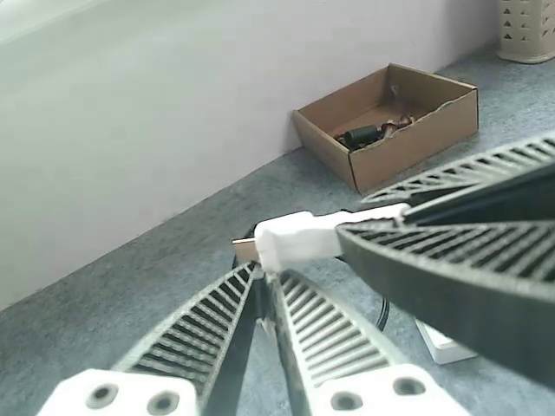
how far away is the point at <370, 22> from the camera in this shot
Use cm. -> That's 48.9 cm.
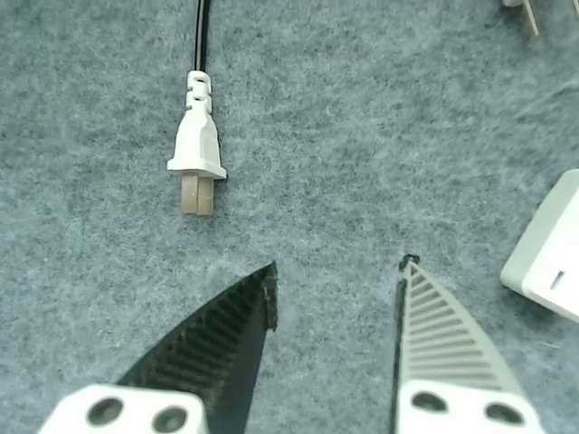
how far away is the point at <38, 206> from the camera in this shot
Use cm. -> That's 16.9 cm.
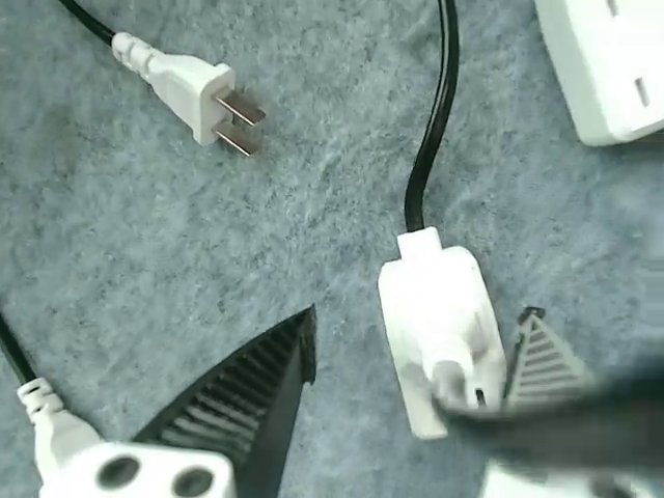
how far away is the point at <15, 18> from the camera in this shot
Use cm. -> That's 15.6 cm.
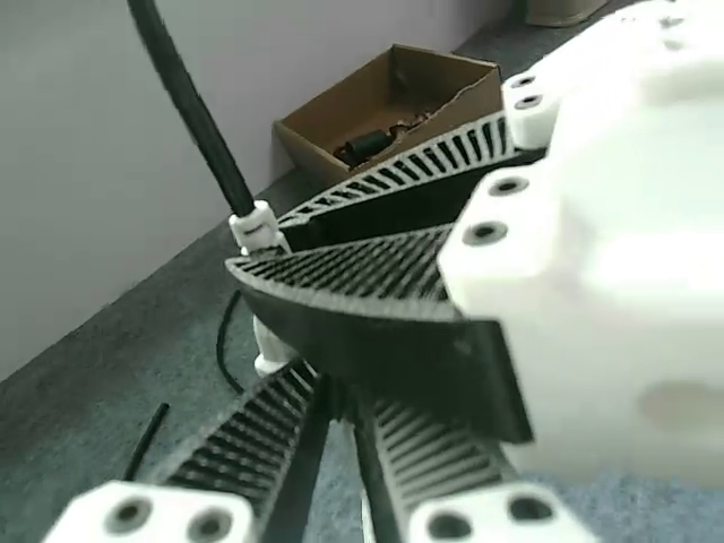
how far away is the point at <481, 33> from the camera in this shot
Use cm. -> That's 58.1 cm.
